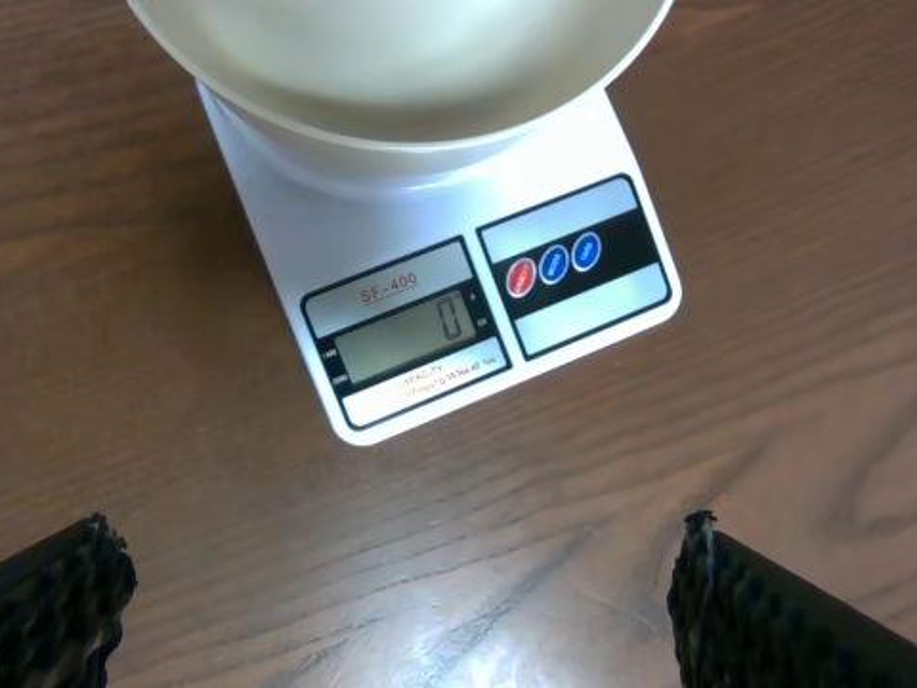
<question>How long is a straight line from the fingertips to the display (meters)?</question>
<answer>0.149 metres.</answer>
<question>Is the small white rectangular digital scale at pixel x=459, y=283 less than 0.12 metres from where the fingers end? True or false?</question>
<answer>False.</answer>
